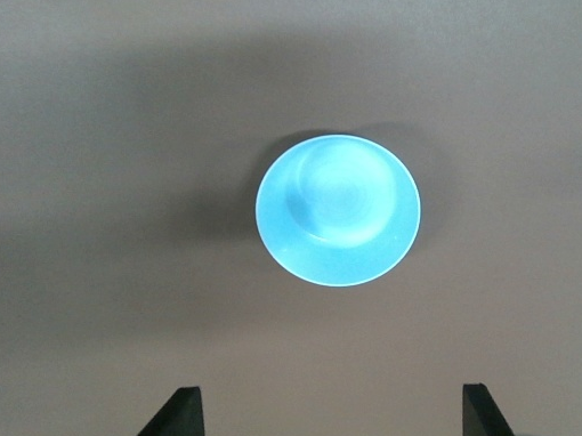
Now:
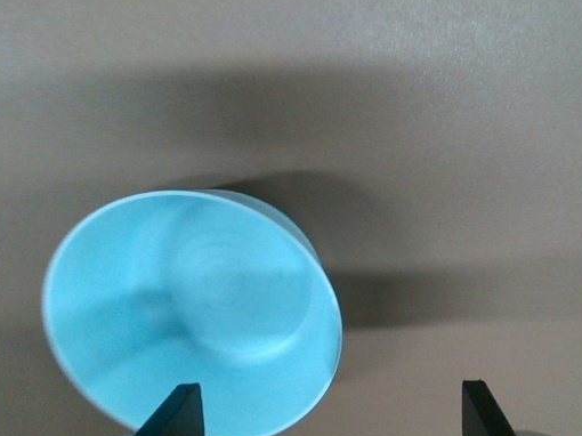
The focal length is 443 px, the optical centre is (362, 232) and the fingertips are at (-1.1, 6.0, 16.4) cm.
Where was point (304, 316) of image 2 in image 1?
[388, 214]
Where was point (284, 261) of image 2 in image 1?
[378, 179]
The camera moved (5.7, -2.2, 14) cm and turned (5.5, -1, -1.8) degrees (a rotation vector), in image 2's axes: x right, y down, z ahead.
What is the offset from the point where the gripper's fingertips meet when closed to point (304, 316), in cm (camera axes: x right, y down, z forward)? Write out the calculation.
Match in image 1: (388, 214)
Lens distortion: small
With the camera's turn undone = (388, 214) rotated by (-5.5, 1, 1.8) degrees = (396, 258)
Parallax in x = 396 − 304 = 92 px
Pixels from centre = 396 − 362 = 34 px
Depth = (focal length × move right − pixels from centre × move ahead) ÷ parallax = (443 × 5.7 − 34 × 14) ÷ 92 = (2525.1 − 476) ÷ 92 = 2049.1 ÷ 92 = 22.3 cm
Right of the camera = (x − centre x) × depth ÷ focal length = (304 − 362) × 22.3 ÷ 443 = -2.9 cm
Down from the camera = (y − centre y) × depth ÷ focal length = (316 − 232) × 22.3 ÷ 443 = 4.2 cm
Offset = (right, down, depth) − fingertips = (-2.9, 4.2, 22.3) − (-1.1, 6.0, 16.4) = (-1.8, -1.8, 5.9) cm
Between the fingers? no
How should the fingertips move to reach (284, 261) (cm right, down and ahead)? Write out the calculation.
Match in image 1: (378, 179)
Lens distortion: small
With the camera's turn undone = (378, 179) rotated by (-5.5, 1, 1.8) degrees = (387, 222)
Parallax in x = 387 − 284 = 103 px
Pixels from centre = 387 − 362 = 25 px
Depth = (focal length × move right − pixels from centre × move ahead) ÷ parallax = (443 × 5.7 − 25 × 14) ÷ 103 = (2525.1 − 350) ÷ 103 = 2175.1 ÷ 103 = 21.1 cm
Right of the camera = (x − centre x) × depth ÷ focal length = (284 − 362) × 21.1 ÷ 443 = -3.7 cm
Down from the camera = (y − centre y) × depth ÷ focal length = (261 − 232) × 21.1 ÷ 443 = 1.4 cm
Offset = (right, down, depth) − fingertips = (-3.7, 1.4, 21.1) − (-1.1, 6.0, 16.4) = (-2.6, -4.6, 4.7) cm
Between the fingers? no
